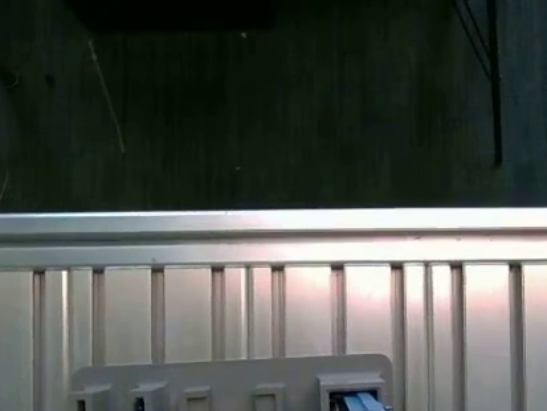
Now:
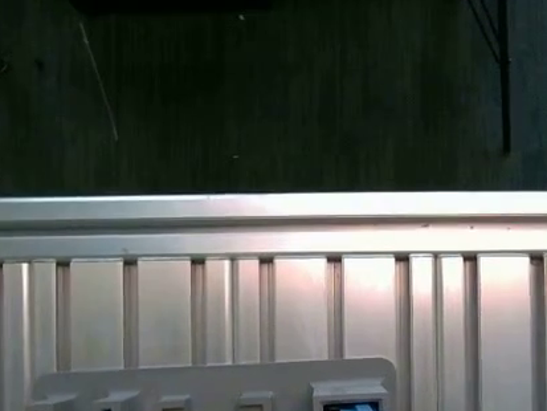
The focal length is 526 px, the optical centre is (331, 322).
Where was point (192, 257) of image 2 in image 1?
[212, 266]
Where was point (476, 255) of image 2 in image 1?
[461, 263]
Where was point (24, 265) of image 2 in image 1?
[64, 272]
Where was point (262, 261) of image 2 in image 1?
[274, 269]
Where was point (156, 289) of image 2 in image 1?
[181, 294]
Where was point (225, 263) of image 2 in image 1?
[242, 270]
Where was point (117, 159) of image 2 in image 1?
[124, 170]
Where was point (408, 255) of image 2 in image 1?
[402, 263]
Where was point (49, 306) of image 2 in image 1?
[86, 308]
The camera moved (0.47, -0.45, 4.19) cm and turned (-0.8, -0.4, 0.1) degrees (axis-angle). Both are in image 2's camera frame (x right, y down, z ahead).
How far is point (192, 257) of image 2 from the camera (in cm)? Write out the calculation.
In image 1: (212, 266)
Lens distortion: small
Without the rotation = (212, 266) rotated by (0.8, 0.4, -0.1) degrees = (216, 259)
Shift in x = 216 - 192 = 24 px
Pixels from centre = 216 - 331 = -115 px
Depth = (focal length · move right - pixels from centre · move ahead) / shift = (526 · 0.47 - (-115) · 4.19) / 24 = (247.22 - (-481.85)) / 24 = 729.07 / 24 = 30.4 cm
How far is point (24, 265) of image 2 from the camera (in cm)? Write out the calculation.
In image 1: (64, 272)
Lens distortion: small
Without the rotation = (64, 272) rotated by (0.8, 0.4, -0.1) degrees = (68, 265)
Shift in x = 68 - 24 = 44 px
Pixels from centre = 68 - 331 = -263 px
Depth = (focal length · move right - pixels from centre · move ahead) / shift = (526 · 0.47 - (-263) · 4.19) / 44 = (247.22 - (-1101.97)) / 44 = 1349.19 / 44 = 30.7 cm
